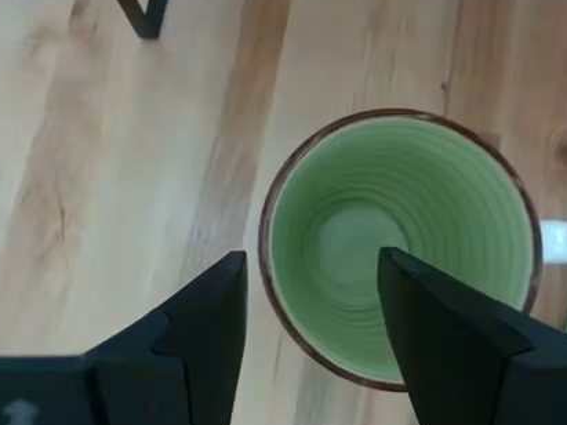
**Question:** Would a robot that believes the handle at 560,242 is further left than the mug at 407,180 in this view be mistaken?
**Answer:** Yes.

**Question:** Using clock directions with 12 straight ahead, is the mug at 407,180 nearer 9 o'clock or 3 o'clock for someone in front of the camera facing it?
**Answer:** 9 o'clock.

